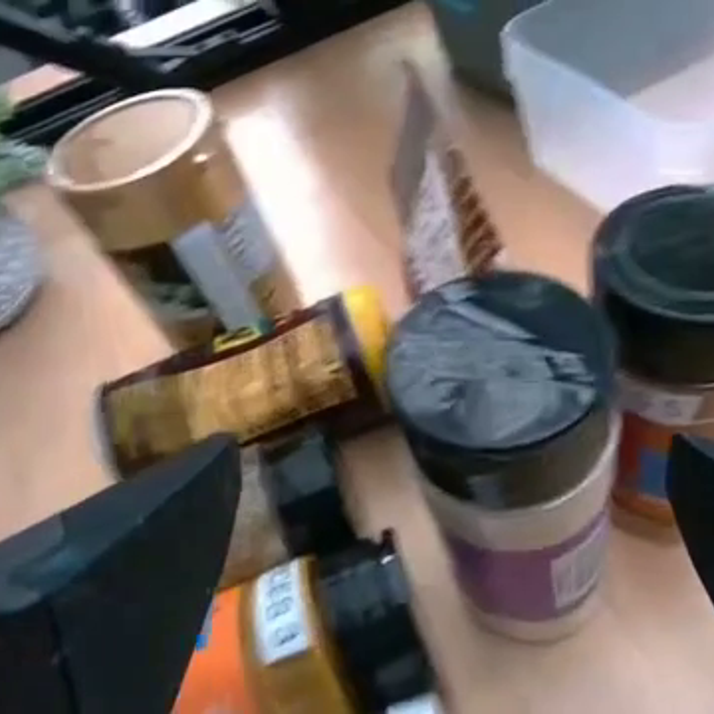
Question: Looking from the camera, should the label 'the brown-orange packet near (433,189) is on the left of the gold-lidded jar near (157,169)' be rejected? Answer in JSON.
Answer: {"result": "yes"}

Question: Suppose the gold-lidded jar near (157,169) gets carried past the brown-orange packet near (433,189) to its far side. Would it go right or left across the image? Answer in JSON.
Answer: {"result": "right"}

